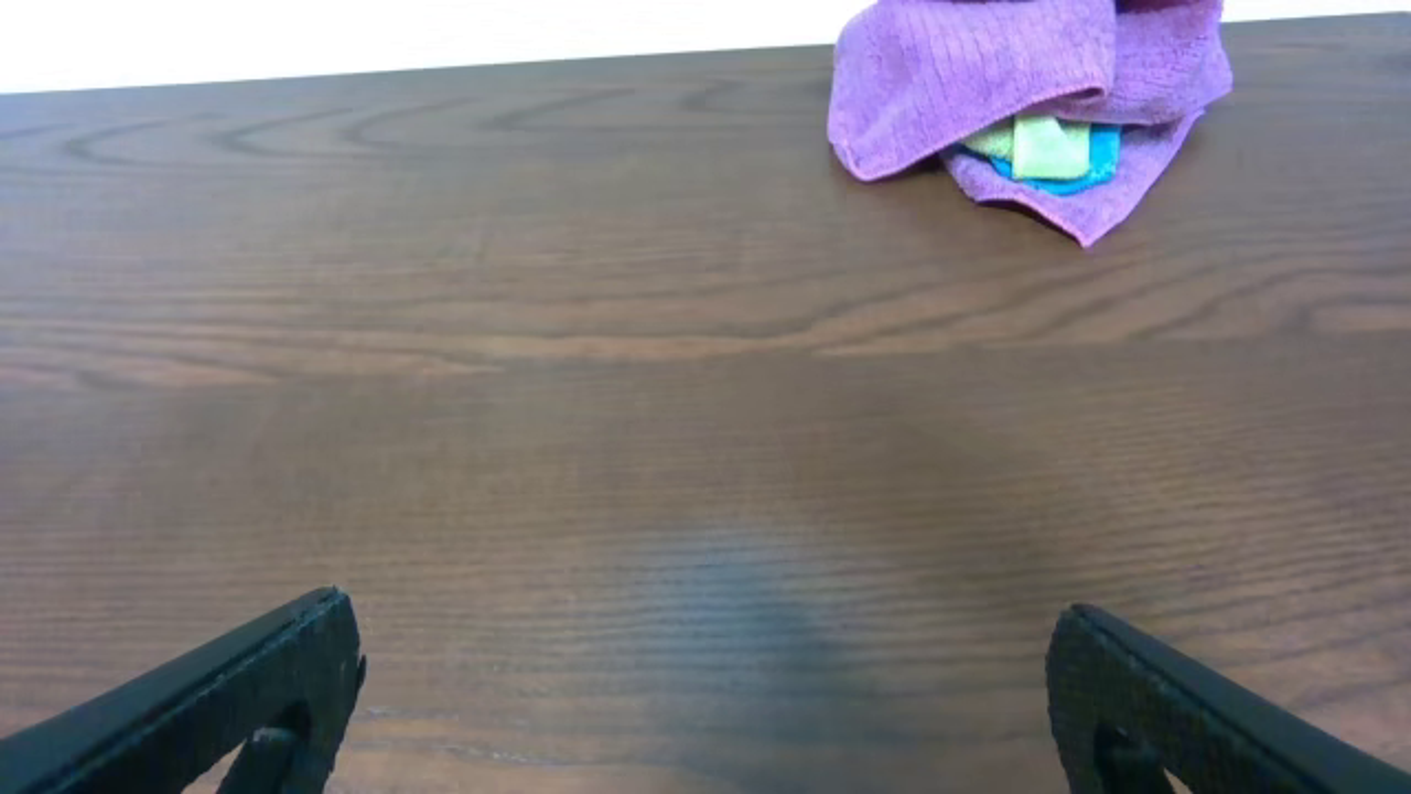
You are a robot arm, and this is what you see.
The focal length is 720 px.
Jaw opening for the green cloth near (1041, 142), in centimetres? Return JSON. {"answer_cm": 3.0}
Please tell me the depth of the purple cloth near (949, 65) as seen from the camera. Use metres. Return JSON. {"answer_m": 0.387}
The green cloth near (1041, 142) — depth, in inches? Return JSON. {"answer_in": 14.5}
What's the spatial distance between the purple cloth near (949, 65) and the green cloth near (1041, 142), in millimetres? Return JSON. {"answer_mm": 67}
